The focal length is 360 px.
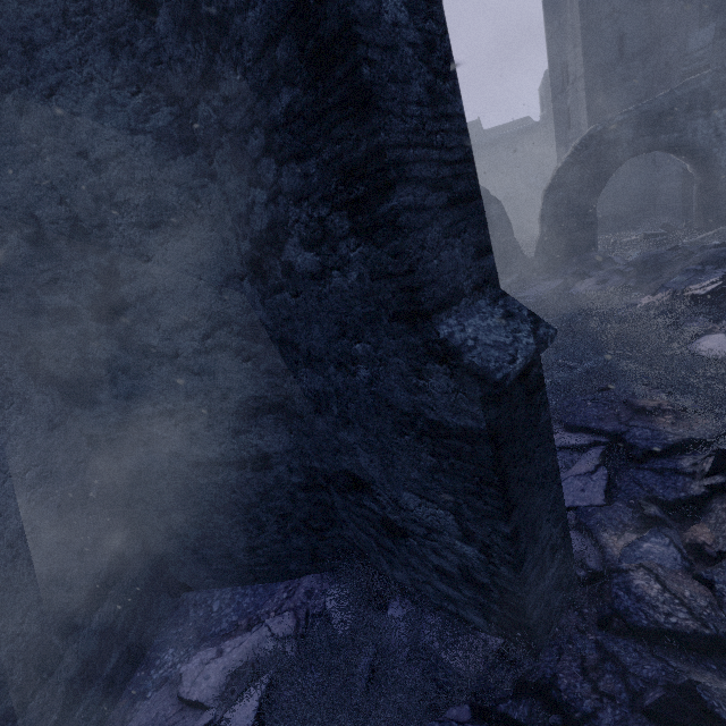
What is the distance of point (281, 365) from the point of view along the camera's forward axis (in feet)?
8.59

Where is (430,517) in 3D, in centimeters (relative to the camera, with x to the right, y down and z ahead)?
(40, 92, 215)

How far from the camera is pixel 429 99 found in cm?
153

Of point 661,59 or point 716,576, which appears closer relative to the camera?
point 716,576

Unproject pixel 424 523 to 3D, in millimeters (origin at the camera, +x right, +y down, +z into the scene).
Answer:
(377, 979, 2213)

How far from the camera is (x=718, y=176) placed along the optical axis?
9.91 metres

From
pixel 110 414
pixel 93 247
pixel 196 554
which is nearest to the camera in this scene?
pixel 93 247

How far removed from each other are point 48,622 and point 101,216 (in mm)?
2882

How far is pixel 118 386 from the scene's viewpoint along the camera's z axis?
2.96 metres

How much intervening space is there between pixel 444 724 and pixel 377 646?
796 mm

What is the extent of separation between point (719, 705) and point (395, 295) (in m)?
2.15

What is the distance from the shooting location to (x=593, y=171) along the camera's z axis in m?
10.4

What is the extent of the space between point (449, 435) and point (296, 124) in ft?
5.25

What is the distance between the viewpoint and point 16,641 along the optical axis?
7.81 feet

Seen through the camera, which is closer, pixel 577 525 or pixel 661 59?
pixel 577 525

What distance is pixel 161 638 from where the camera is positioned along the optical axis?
3.33 m

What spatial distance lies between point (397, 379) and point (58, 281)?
267cm

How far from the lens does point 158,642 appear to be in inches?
130

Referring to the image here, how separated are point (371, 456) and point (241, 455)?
1.34 m

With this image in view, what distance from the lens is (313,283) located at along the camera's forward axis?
201 cm

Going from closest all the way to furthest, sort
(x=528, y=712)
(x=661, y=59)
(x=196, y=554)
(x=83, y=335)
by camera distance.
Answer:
(x=528, y=712), (x=83, y=335), (x=196, y=554), (x=661, y=59)

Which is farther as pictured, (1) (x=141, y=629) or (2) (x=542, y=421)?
(1) (x=141, y=629)

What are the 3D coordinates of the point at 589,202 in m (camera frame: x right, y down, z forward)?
(6.65, -4.72, 10.67)
